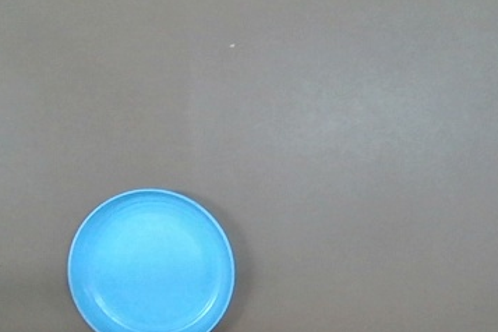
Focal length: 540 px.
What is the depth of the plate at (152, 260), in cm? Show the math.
Actual size ≈ 19.7 cm
Edges: (69, 272), (235, 272)
Apparent size = 235 − 69 = 166 px
Distance = focal length × actual size / apparent size = 540 × 19.7 / 166 = 64.1 cm
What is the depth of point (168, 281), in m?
0.651
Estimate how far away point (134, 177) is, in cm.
64.5
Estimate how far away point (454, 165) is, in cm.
64.0
